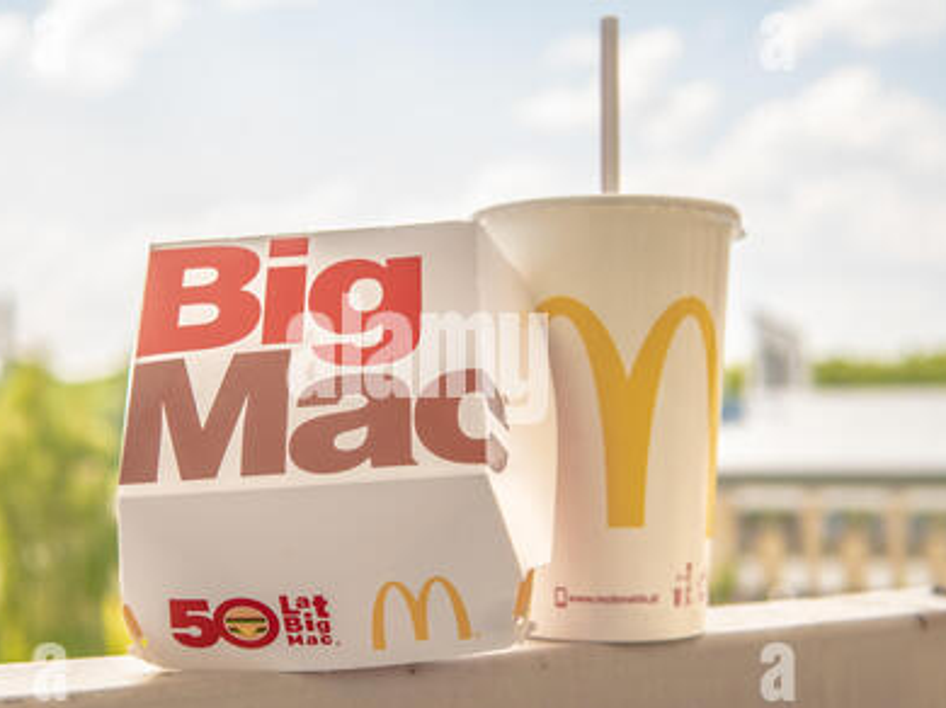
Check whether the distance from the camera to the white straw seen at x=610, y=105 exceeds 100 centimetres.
No
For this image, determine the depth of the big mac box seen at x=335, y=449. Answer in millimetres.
537 millimetres
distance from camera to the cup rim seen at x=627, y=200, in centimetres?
58.0 centimetres
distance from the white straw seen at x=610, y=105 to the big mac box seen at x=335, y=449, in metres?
0.170 metres
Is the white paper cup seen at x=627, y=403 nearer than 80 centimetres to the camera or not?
Yes
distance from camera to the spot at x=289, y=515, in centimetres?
53.2 centimetres
